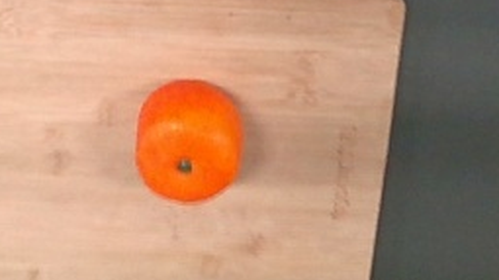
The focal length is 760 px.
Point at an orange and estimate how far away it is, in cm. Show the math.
Pixel: (190, 136)
Opposite edges: (188, 81), (188, 200)
Size in the image = 200 - 81 = 119 px
True size ≈ 7.1 cm
Depth = focal length * true size / size in the image = 760 * 7.1 / 119 = 45.3 cm
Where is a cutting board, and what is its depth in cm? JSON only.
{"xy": [12, 81], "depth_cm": 48.0}
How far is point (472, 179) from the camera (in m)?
0.507
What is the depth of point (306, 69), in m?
0.468
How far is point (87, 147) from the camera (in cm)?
49.5
